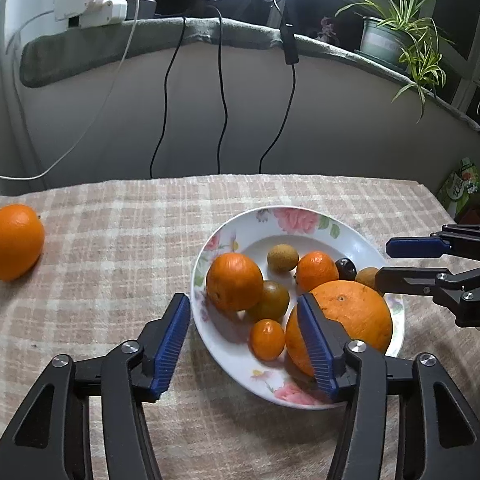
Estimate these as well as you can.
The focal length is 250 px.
Does the round orange at (233,278) sit sideways between the large orange at (353,304) and the image's left edge? Format: JSON
Answer:
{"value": "yes"}
If you rotated the image a full 360 degrees, which side of the large orange at (353,304) would the round orange at (233,278) be on, right or left? Format: JSON
Answer:
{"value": "left"}
